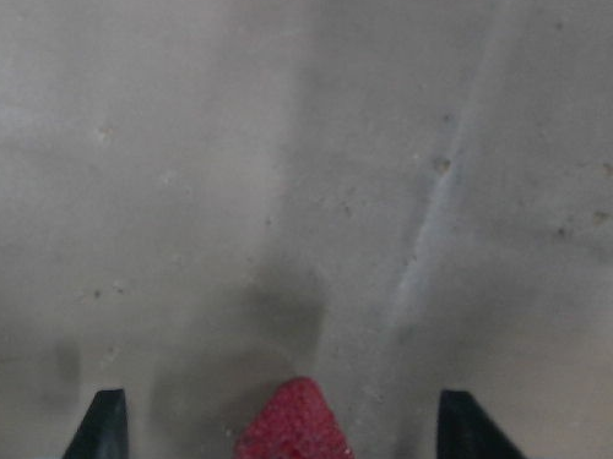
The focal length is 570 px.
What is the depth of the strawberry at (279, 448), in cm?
15.7
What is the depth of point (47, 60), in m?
0.131
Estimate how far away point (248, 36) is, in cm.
13.8
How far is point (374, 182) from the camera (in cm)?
15.5
